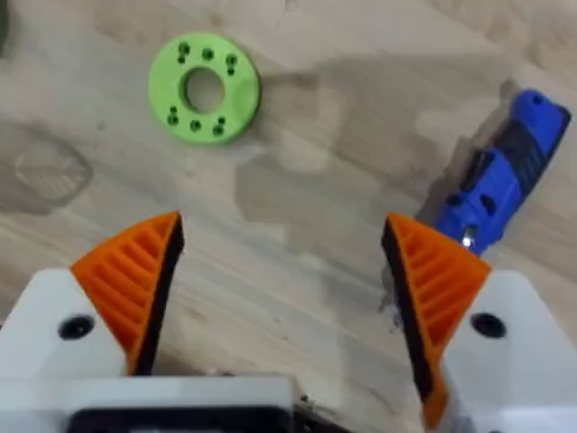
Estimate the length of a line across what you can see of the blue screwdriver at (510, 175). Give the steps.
Actual size ≈ 5.0 cm
Edges: (475, 153), (532, 189)
Apparent size = √((532 − 475)² + (189 − 153)²) = 67 px
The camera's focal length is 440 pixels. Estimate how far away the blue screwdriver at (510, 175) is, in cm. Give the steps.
Distance = focal length × actual size / apparent size = 440 × 5.0 / 67 = 32.8 cm
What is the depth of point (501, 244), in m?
0.385
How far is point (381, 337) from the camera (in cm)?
41.9
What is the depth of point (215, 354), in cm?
43.8
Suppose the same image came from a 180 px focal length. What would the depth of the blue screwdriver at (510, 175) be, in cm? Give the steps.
Distance = focal length × actual size / apparent size = 180 × 5.0 / 67 = 13.4 cm
